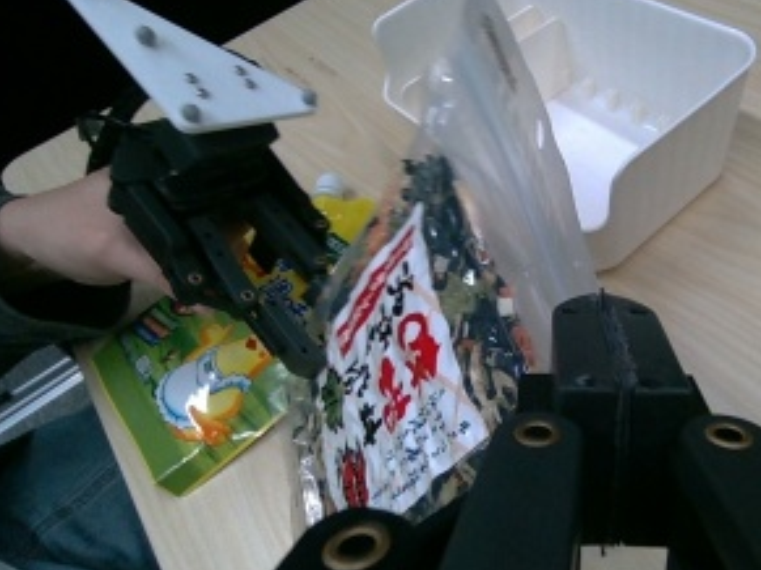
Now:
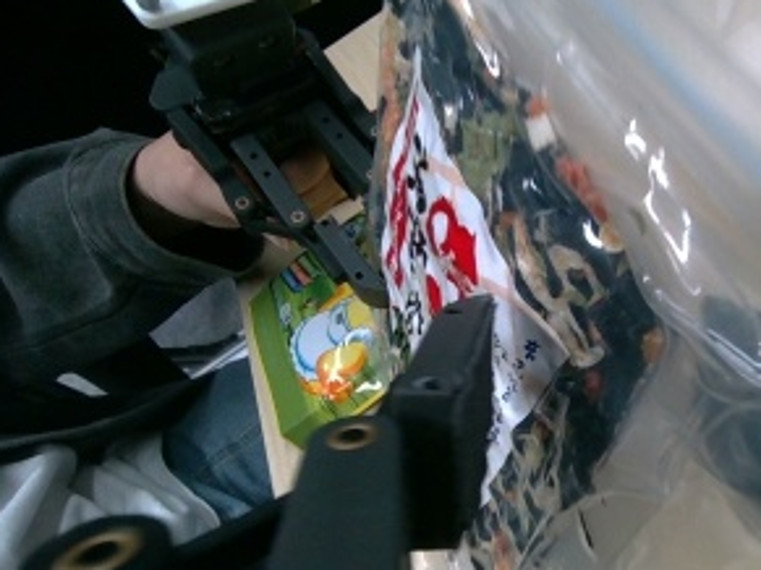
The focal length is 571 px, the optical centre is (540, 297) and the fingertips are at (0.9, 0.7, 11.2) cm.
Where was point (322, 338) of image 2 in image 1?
[192, 387]
